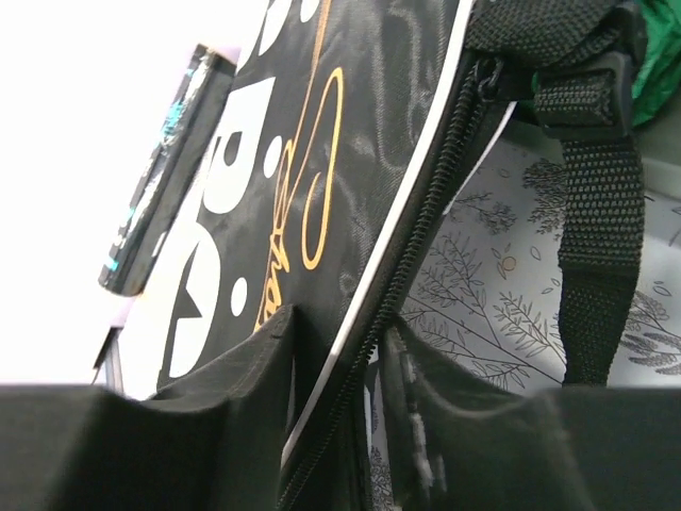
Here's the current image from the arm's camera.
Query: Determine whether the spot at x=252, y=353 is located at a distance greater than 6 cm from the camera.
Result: Yes.
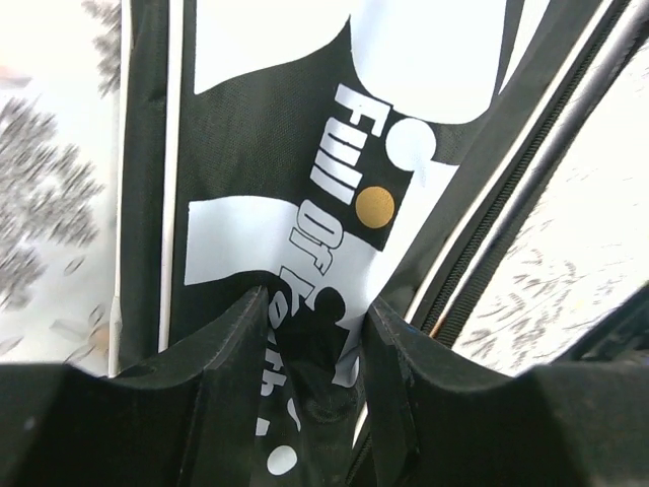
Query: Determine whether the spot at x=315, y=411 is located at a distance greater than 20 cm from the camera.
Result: No.
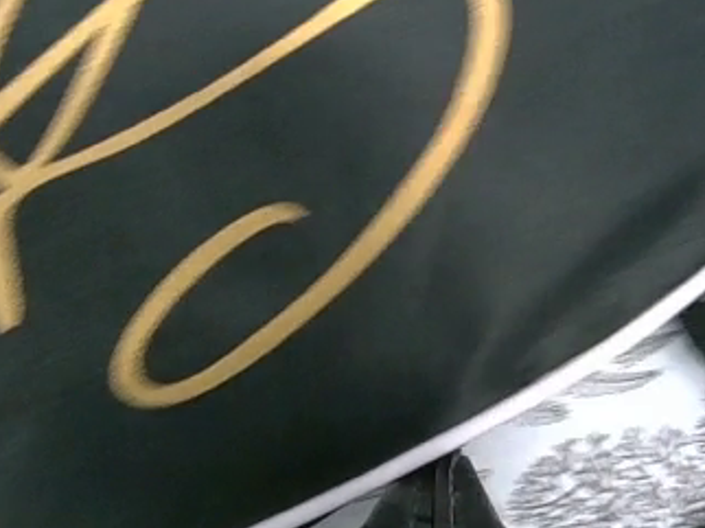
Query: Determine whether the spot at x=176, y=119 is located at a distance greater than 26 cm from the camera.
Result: No.
